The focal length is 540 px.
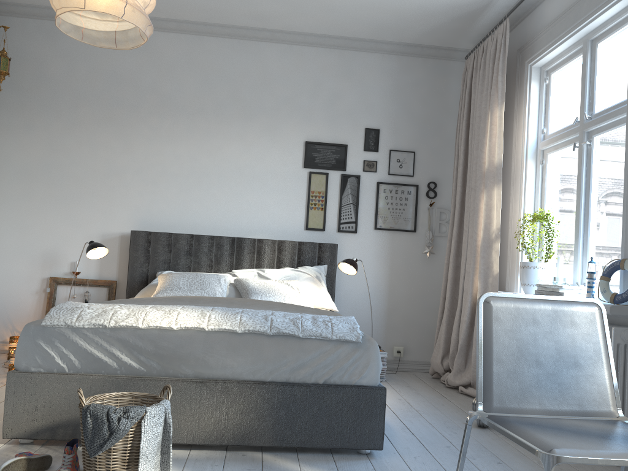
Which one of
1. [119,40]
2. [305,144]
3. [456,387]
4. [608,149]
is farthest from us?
[305,144]

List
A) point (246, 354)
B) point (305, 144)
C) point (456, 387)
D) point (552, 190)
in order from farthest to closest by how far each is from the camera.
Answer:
point (305, 144) > point (456, 387) > point (552, 190) > point (246, 354)

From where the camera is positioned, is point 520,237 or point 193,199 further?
point 193,199

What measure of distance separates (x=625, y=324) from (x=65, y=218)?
405 centimetres

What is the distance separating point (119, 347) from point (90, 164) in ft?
8.62

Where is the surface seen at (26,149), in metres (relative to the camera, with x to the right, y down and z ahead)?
(-2.36, -0.79, 4.46)

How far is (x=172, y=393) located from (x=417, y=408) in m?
1.68

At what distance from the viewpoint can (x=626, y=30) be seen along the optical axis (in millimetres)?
3003

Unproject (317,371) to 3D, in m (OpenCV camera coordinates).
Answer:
(0.02, 0.57, 2.44)

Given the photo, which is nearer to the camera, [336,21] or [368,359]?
[368,359]

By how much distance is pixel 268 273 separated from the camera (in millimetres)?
4338

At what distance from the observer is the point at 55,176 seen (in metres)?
4.48

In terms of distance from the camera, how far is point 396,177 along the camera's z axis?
15.6 feet

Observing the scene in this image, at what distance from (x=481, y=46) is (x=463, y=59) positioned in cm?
60

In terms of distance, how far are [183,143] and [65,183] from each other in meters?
1.02

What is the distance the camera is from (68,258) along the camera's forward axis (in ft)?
14.6

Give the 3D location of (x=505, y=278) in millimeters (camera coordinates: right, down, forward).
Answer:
(1413, 241, 4022)

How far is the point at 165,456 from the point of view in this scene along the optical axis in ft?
6.68

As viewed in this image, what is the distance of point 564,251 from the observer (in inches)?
137

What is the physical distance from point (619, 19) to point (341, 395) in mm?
2540

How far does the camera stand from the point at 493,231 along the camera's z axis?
12.3 ft

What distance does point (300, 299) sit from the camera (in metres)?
3.86

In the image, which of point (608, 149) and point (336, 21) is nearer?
point (608, 149)
